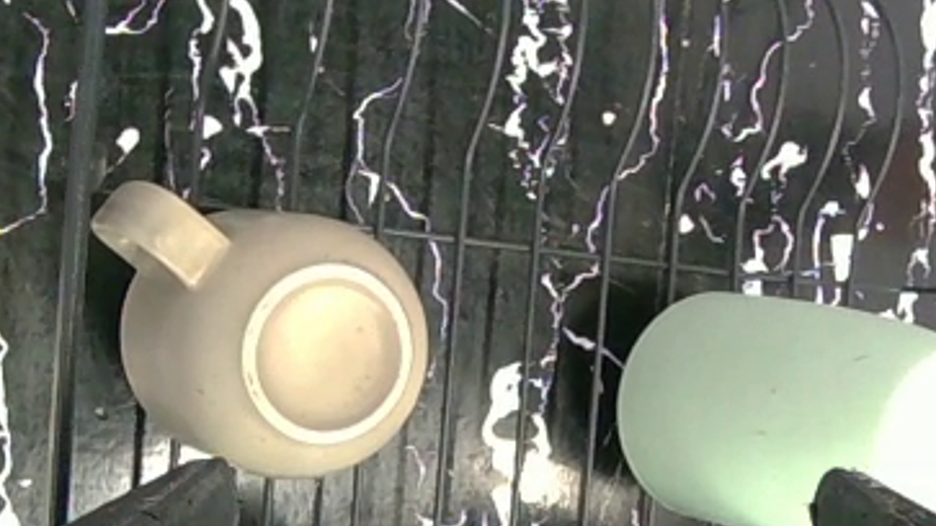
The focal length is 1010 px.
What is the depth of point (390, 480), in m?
0.317
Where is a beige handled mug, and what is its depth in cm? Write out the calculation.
Location: (272, 326)
Endpoints: (125, 312), (423, 371)
Span in pixels = sqrt((423 - 125)^2 + (371 - 312)^2) = 304 px
True span ≈ 6.9 cm
Depth = focal length * true span / span in pixels = 1010 * 6.9 / 304 = 22.9 cm
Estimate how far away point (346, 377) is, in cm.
22.5
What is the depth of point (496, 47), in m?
0.321
